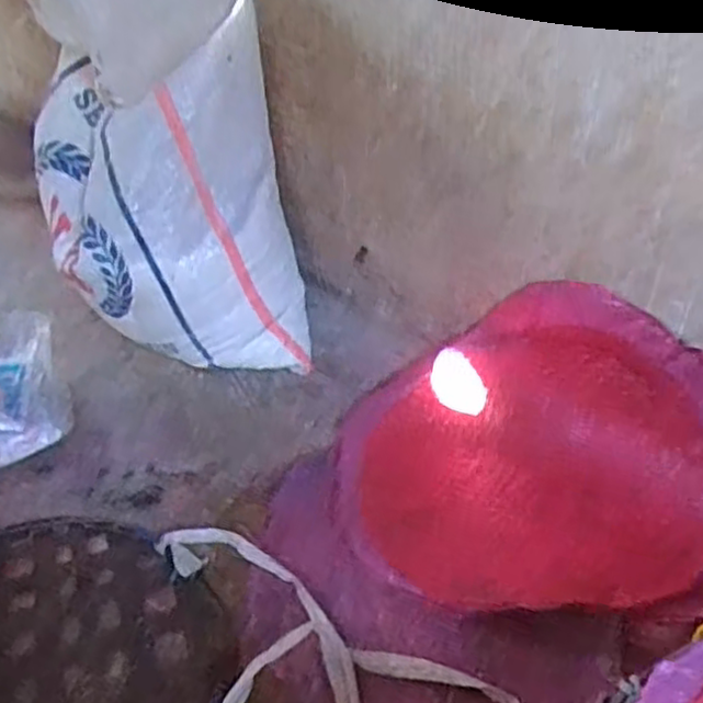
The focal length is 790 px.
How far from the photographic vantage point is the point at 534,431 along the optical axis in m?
0.839

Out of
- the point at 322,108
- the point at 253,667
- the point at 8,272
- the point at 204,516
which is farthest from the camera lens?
the point at 8,272

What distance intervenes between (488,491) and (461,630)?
15.5 centimetres

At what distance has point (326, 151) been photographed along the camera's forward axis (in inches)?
37.68

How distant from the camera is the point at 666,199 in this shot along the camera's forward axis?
0.699m

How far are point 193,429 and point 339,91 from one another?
416 millimetres

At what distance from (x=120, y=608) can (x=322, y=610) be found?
19.5cm

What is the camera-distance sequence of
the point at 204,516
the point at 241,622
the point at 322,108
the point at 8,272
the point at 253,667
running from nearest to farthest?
the point at 253,667 < the point at 241,622 < the point at 204,516 < the point at 322,108 < the point at 8,272

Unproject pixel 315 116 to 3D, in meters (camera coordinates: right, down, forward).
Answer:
(-0.043, -0.275, 0.940)

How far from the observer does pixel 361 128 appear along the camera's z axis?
89.8cm

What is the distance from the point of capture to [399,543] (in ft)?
2.467

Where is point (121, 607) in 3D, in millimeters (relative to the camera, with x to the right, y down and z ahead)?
(-218, 242, 737)

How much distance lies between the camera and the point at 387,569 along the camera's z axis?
0.733 m

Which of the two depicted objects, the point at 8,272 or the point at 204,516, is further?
the point at 8,272

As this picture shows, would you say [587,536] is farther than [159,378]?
No

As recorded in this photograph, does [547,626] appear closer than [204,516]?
Yes

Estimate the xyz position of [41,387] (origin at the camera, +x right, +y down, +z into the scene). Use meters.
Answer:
(-0.362, 0.042, 0.915)

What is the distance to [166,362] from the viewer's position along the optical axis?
3.293 ft

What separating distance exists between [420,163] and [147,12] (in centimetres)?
32.3

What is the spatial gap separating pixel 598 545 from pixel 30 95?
1.189 meters

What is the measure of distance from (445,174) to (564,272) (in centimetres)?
16.2

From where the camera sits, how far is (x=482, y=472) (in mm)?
813

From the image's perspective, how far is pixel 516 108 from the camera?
74.7 cm
